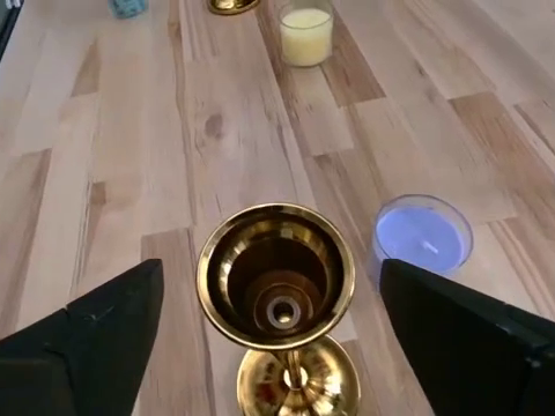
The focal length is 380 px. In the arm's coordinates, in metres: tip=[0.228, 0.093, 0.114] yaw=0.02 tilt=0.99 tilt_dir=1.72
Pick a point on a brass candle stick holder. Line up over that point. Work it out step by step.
Brass candle stick holder: pixel (289, 386)
Spot straight below the gripper: (278, 273)
Offset right in the picture ≈ -0.009 m, ignoring height (the point only appears right of the landing spot because of the viewpoint)
Offset up in the picture ≈ -0.008 m
Picture right, in the arm's axes = (cos(yaw), sin(yaw)) = (cos(0.02), sin(0.02)) = (1.000, 0.020)
Picture up, in the arm's axes = (-sin(yaw), cos(yaw)) = (-0.020, 1.000)
Move = offset right × picture right + offset up × picture up = -0.009 × (1.000, 0.020) + (-0.008) × (-0.020, 1.000) = (-0.009, -0.008) m
Goal = tip + move = (0.228, 0.093) + (-0.009, -0.008) = (0.219, 0.085) m
Length of the move = √((-0.009)² + (-0.008)²) = 0.012 m
Lined up before the move (within 0.02 m)? 0.012 < 0.02, so yes
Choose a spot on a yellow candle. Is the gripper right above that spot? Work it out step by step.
Yellow candle: pixel (304, 22)
Spot straight below the gripper: (278, 273)
Offset right in the picture ≈ 0.031 m
Offset up in the picture ≈ 0.286 m
Picture right, in the arm's axes = (cos(yaw), sin(yaw)) = (cos(0.02), sin(0.02)) = (1.000, 0.020)
Picture up, in the arm's axes = (-sin(yaw), cos(yaw)) = (-0.020, 1.000)
Move = offset right × picture right + offset up × picture up = 0.031 × (1.000, 0.020) + 0.286 × (-0.020, 1.000) = (0.025, 0.287) m
Goal = tip + move = (0.228, 0.093) + (0.025, 0.287) = (0.253, 0.380) m
Length of the move = √(0.025² + 0.287²) = 0.288 m
Lined up (within 0.02 m)? 0.288 ≥ 0.02, so no
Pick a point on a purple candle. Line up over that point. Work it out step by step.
Purple candle: pixel (423, 236)
Spot straight below the gripper: (278, 273)
Offset right in the picture ≈ 0.075 m
Offset up in the picture ≈ 0.063 m
Picture right, in the arm's axes = (cos(yaw), sin(yaw)) = (cos(0.02), sin(0.02)) = (1.000, 0.020)
Picture up, in the arm's axes = (-sin(yaw), cos(yaw)) = (-0.020, 1.000)
Move = offset right × picture right + offset up × picture up = 0.075 × (1.000, 0.020) + 0.063 × (-0.020, 1.000) = (0.074, 0.065) m
Goal = tip + move = (0.228, 0.093) + (0.074, 0.065) = (0.302, 0.158) m
Length of the move = √(0.074² + 0.065²) = 0.098 m
Lined up before the move (within 0.02 m)? 0.098 ≥ 0.02, so no
